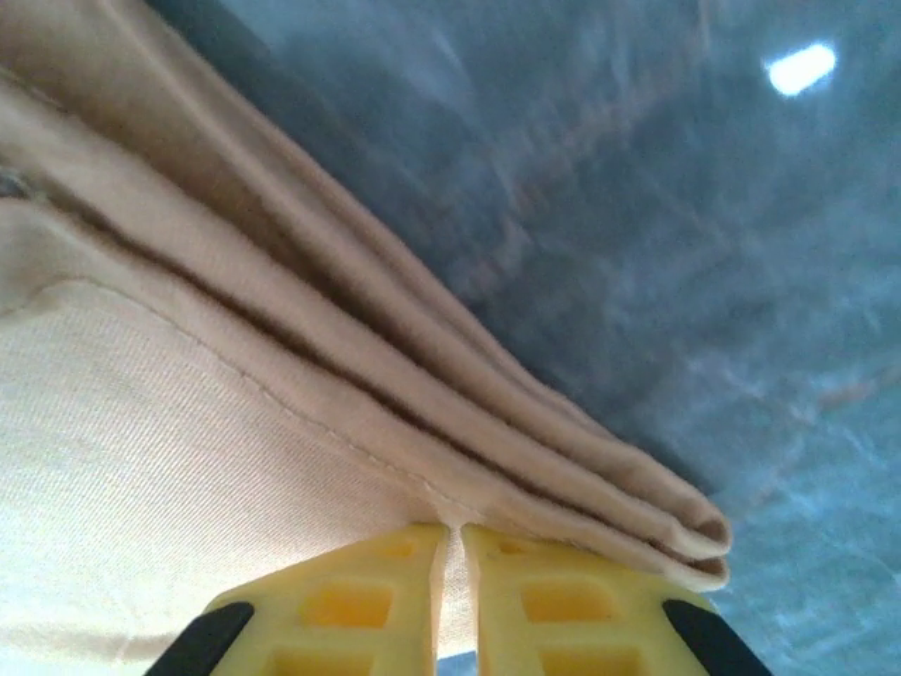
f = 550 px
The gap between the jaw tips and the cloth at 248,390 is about 5.0 centimetres.
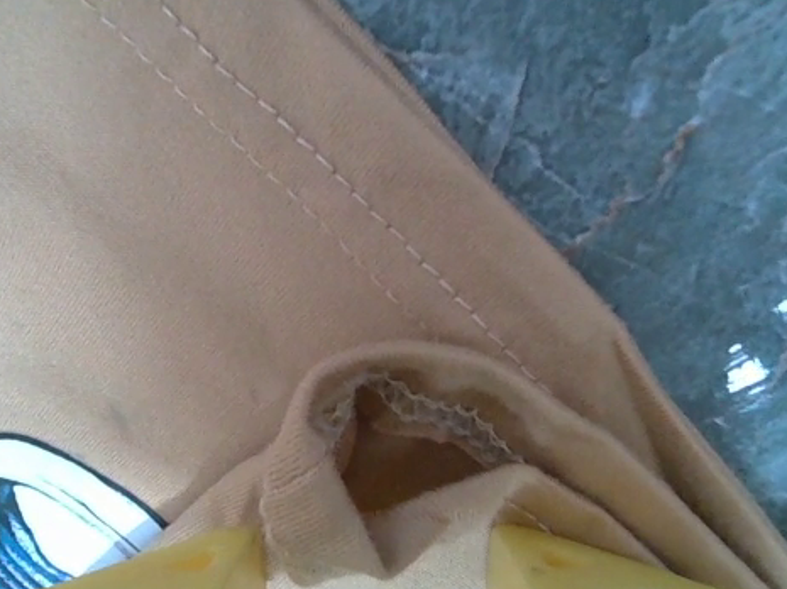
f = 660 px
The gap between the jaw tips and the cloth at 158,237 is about 5.3 centimetres.
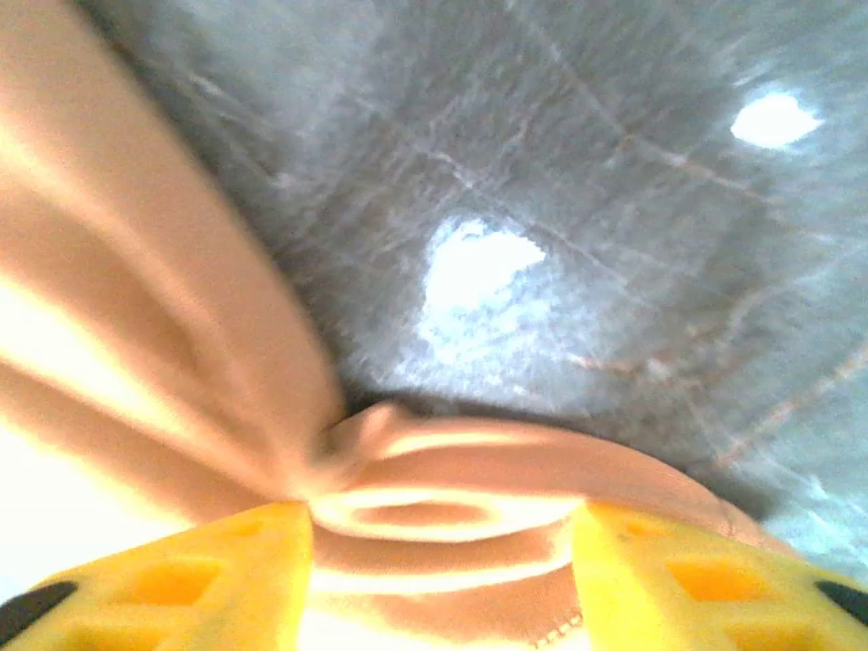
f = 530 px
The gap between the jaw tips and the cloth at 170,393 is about 5.0 centimetres.
